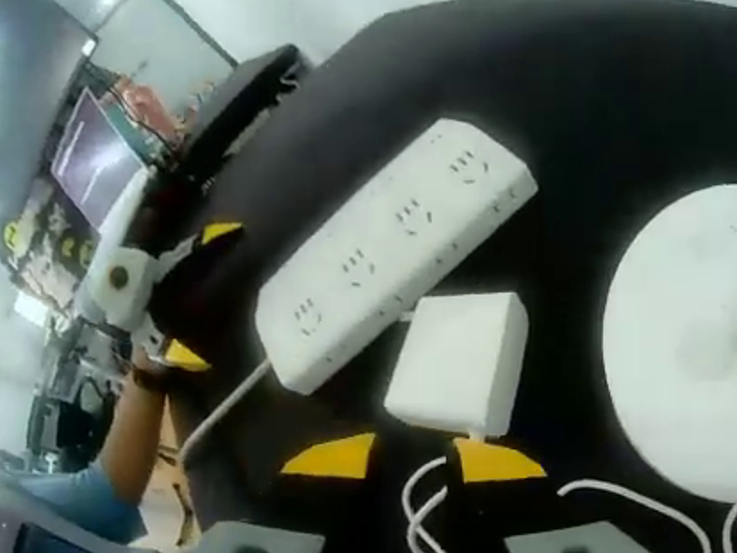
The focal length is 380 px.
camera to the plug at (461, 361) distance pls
about 15 cm
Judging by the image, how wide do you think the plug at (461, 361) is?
about 5 cm
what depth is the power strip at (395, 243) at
about 22 cm
